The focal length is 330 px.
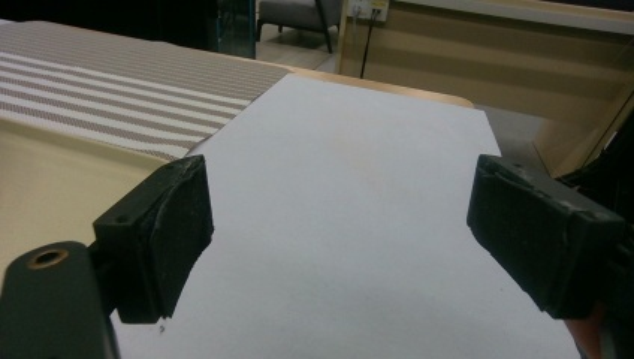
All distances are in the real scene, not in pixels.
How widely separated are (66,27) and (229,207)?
0.552 metres

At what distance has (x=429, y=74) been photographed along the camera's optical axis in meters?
1.405

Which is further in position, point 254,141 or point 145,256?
point 254,141

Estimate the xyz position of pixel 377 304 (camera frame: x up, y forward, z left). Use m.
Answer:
(-0.061, 0.157, -0.030)

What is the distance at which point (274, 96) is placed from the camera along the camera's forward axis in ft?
1.185

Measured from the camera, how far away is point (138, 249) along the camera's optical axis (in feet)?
0.217

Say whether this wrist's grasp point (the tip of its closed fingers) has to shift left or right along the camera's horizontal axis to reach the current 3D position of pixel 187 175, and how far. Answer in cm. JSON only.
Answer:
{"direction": "left", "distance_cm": 4.4}

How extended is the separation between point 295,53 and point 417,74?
6.372 ft

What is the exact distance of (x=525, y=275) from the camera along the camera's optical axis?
82 millimetres

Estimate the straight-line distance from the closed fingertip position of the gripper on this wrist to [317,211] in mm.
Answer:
98

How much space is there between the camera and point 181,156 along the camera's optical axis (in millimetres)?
246

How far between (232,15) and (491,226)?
1860 mm

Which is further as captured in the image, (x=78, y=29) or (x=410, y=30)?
(x=410, y=30)

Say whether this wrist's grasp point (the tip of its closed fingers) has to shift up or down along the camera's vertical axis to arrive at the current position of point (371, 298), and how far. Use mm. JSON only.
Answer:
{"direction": "down", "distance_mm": 52}

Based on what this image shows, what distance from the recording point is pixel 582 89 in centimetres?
127.5

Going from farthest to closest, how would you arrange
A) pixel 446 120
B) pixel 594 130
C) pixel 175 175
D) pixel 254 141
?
pixel 594 130 > pixel 446 120 > pixel 254 141 > pixel 175 175

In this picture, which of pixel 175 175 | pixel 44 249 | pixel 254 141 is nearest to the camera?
pixel 44 249

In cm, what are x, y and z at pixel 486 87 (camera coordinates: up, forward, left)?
(38.7, 136.5, -71.8)

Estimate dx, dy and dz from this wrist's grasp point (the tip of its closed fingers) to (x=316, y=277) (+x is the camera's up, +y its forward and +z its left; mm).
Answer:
(-44, 55, 9)

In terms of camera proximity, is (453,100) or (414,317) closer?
(414,317)

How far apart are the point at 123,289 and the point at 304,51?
11.061ft

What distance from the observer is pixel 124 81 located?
0.358 m

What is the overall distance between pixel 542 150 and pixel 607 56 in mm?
698

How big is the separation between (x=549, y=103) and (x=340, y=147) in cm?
144.1

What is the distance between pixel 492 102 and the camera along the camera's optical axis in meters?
1.390

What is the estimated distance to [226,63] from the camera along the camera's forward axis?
44.2cm

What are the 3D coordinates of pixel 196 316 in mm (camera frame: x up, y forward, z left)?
(-61, 144, 53)
